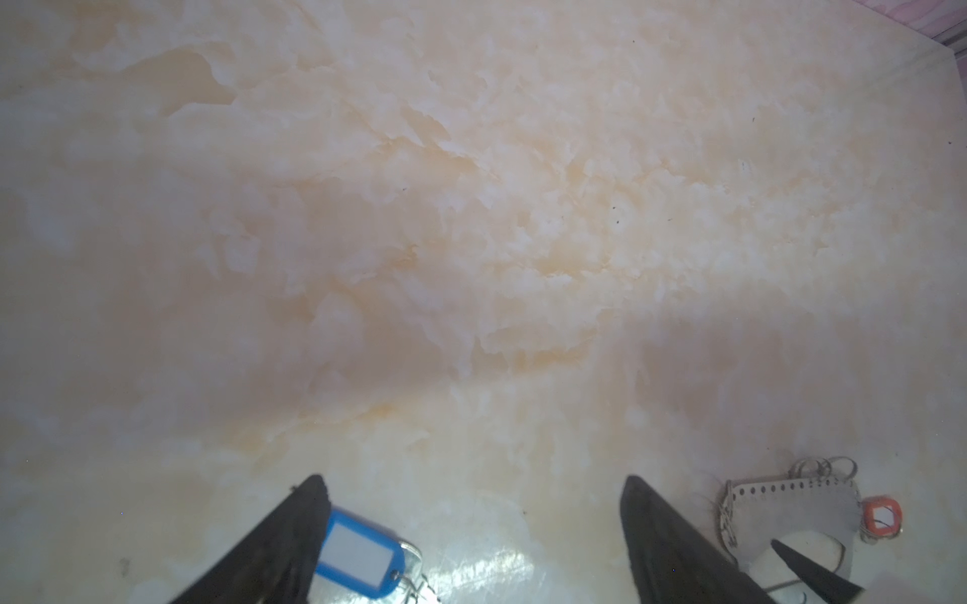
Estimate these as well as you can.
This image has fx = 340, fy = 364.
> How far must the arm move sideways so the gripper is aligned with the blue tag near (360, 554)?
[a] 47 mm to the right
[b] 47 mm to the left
b
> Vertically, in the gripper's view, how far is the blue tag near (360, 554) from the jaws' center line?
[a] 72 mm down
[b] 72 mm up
a
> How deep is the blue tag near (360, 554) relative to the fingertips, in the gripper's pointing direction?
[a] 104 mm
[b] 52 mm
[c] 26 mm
c
